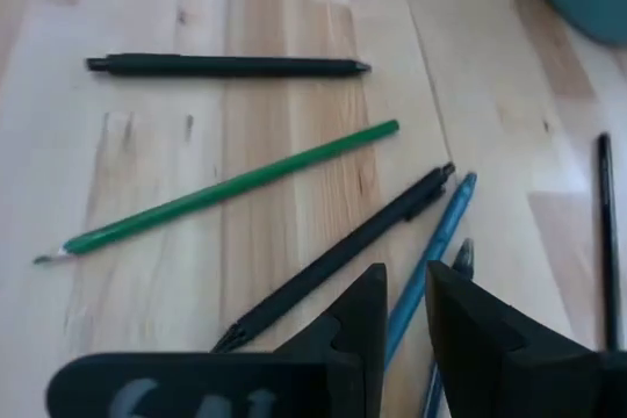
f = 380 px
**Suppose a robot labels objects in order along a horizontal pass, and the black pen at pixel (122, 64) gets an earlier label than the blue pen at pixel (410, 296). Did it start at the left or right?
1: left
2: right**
1: left

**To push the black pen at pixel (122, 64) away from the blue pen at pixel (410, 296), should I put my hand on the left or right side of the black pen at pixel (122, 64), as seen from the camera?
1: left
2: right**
2: right

